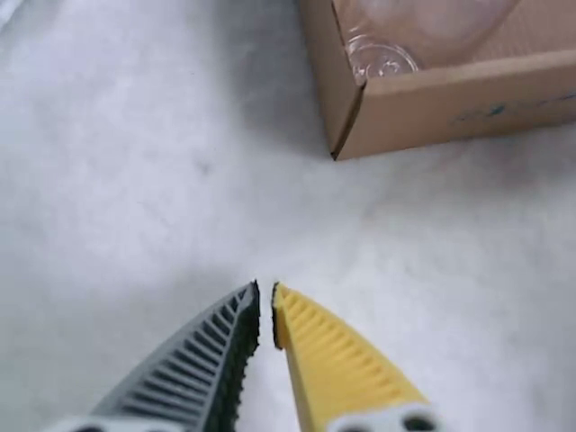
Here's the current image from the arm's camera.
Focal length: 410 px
(1) Please tell me whether the table near (x=117, y=180) or the spot at (x=347, y=394) is farther from the camera.
Solution: The table near (x=117, y=180)
(2) For this image, determine the depth of the spot at (x=554, y=340). A rough figure will do. Spell it out.
Solution: Six inches
(3) what depth is the spot at (x=5, y=383) at
A rough figure will do. Spell it out.
Solution: Five inches
